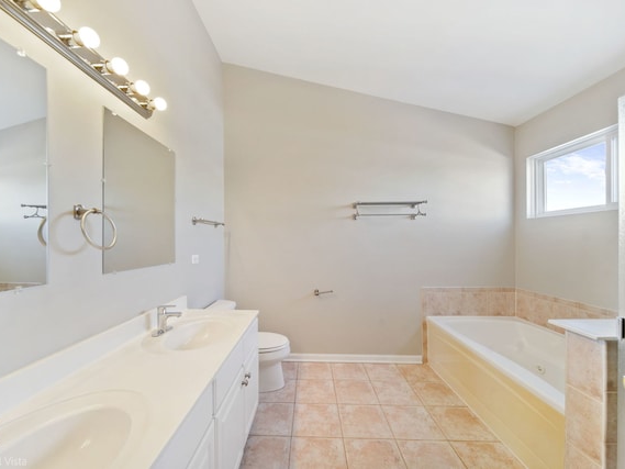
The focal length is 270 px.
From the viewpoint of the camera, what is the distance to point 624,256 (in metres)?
0.95

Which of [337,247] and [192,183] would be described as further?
[337,247]

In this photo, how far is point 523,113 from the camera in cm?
263

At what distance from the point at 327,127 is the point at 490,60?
137cm

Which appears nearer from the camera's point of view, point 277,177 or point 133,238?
point 133,238

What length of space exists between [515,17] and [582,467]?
2316 mm

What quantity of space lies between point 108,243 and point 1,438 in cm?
75

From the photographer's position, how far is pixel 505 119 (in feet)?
9.03

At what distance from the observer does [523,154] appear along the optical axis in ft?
9.11

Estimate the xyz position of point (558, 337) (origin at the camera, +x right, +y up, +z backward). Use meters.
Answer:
(2.10, -0.89, -2.42)

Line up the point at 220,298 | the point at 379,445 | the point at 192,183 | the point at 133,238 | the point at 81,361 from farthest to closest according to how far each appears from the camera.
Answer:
the point at 220,298, the point at 192,183, the point at 379,445, the point at 133,238, the point at 81,361

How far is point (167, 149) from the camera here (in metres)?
1.65

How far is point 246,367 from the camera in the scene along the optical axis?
153 cm

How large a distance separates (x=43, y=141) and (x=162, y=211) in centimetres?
77

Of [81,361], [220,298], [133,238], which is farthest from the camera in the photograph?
[220,298]

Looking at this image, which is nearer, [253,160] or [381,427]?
[381,427]

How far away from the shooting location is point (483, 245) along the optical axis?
2.85 meters

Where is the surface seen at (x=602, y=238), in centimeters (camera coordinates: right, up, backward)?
(214, -3, -210)

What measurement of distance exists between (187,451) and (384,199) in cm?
250

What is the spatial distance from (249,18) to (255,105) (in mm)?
769

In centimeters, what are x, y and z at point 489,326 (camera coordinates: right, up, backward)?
(173, -91, -275)

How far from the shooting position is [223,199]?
2697mm

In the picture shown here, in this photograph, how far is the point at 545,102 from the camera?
242 centimetres
